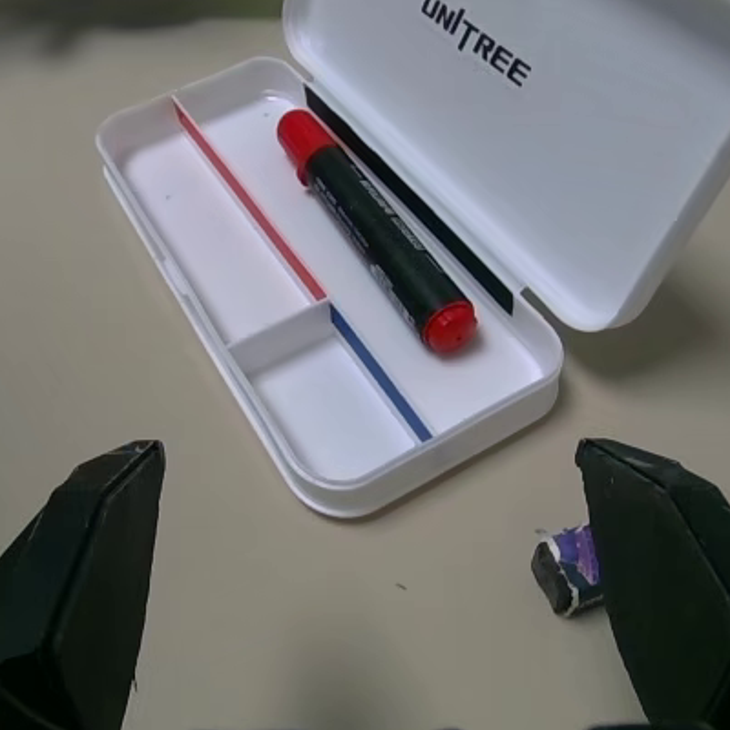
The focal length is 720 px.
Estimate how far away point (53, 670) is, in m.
0.074
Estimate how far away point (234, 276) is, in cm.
23.9
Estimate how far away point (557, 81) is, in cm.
18.9
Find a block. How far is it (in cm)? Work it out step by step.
Pixel: (572, 566)
Opposite edges: (558, 533), (575, 612)
Apparent span = sqrt((575 - 558)**2 + (612 - 533)**2) = 81 px
Actual span ~ 1.8 cm
Depth = focal length * actual span / apparent span = 720 * 1.8 / 81 = 16.0 cm
